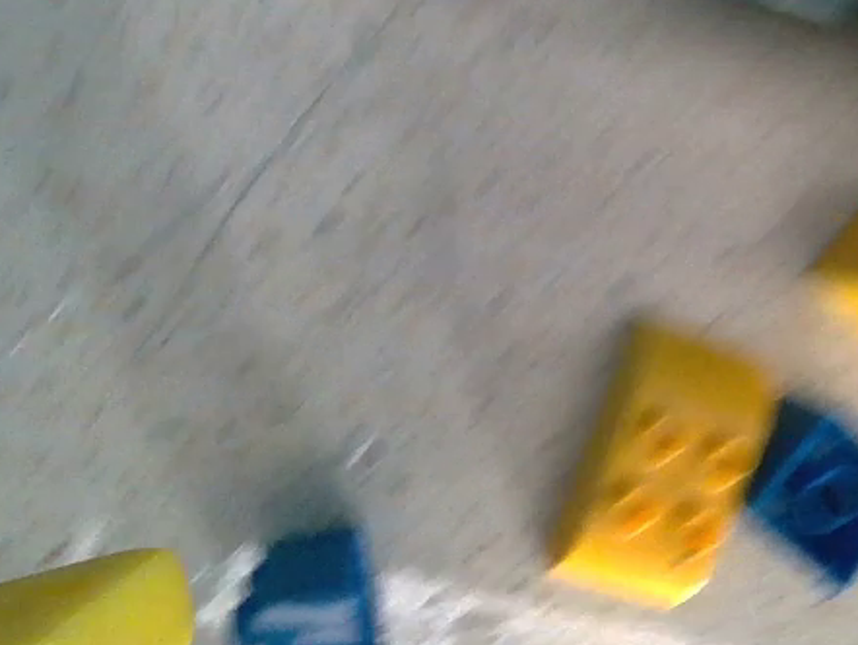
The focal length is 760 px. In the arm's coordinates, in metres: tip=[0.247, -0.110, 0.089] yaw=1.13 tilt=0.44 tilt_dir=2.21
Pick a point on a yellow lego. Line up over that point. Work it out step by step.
Yellow lego: pixel (682, 430)
Spot straight below the gripper: (465, 432)
Gap right in the picture ≈ 0.044 m
Gap up in the picture ≈ 0.003 m
Picture right, in the arm's axes = (cos(yaw), sin(yaw)) = (cos(1.13), sin(1.13)) = (0.427, 0.904)
Picture up, in the arm's axes = (-sin(yaw), cos(yaw)) = (-0.904, 0.427)
Move = gap right × picture right + gap up × picture up = 0.044 × (0.427, 0.904) + 0.003 × (-0.904, 0.427) = (0.016, 0.041) m
Target = tip + move = (0.247, -0.110) + (0.016, 0.041) = (0.263, -0.069) m
Length of the move = √(0.016² + 0.041²) = 0.044 m
Already lined up (within 0.02 m)? 0.044 ≥ 0.02, so no
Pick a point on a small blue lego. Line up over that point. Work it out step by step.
Small blue lego: pixel (307, 611)
Spot straight below the gripper: (465, 432)
Gap right in the picture ≈ -0.033 m
Gap up in the picture ≈ -0.026 m
Picture right, in the arm's axes = (cos(yaw), sin(yaw)) = (cos(1.13), sin(1.13)) = (0.427, 0.904)
Picture up, in the arm's axes = (-sin(yaw), cos(yaw)) = (-0.904, 0.427)
Move = gap right × picture right + gap up × picture up = -0.033 × (0.427, 0.904) + (-0.026) × (-0.904, 0.427) = (0.009, -0.041) m
Target = tip + move = (0.247, -0.110) + (0.009, -0.041) = (0.256, -0.151) m
Length of the move = √(0.009² + (-0.041)²) = 0.042 m
Already lined up (within 0.02 m)? 0.042 ≥ 0.02, so no
